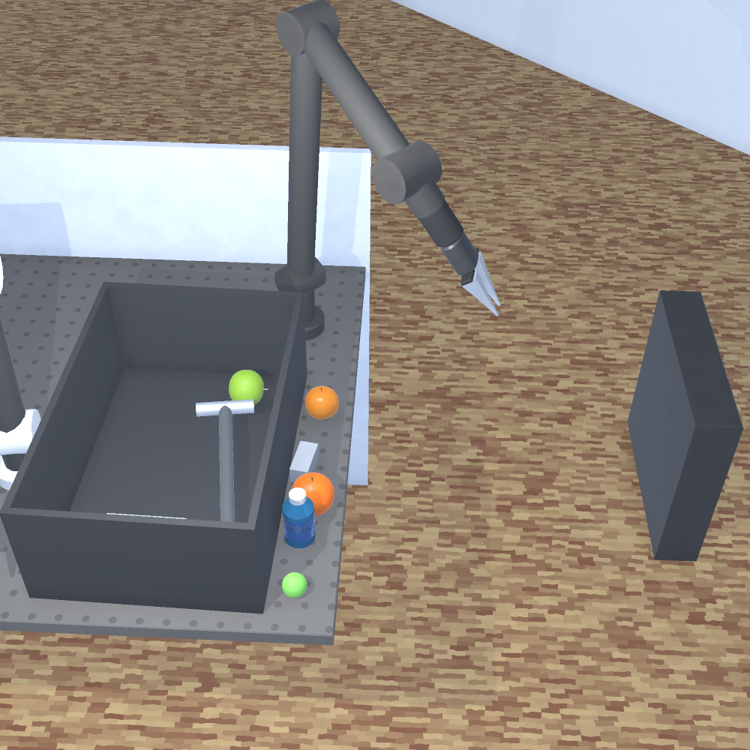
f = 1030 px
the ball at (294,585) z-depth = 5.6ft.
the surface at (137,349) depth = 7.0ft.
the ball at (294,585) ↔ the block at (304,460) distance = 1.0ft.
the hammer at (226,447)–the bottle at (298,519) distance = 0.7ft.
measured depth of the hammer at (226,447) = 6.2ft.
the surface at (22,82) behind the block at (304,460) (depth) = 9.5ft.
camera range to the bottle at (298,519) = 5.8ft.
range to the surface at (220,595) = 5.6ft.
